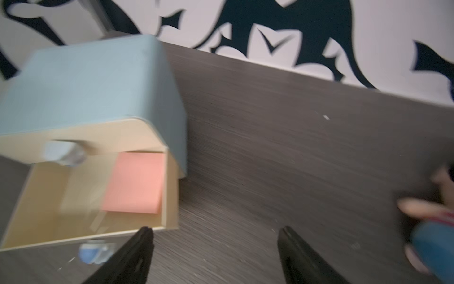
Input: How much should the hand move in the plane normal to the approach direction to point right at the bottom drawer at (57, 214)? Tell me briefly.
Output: Go 20 cm to the left and 8 cm down.
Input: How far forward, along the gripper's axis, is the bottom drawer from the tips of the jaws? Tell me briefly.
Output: About 8 cm.
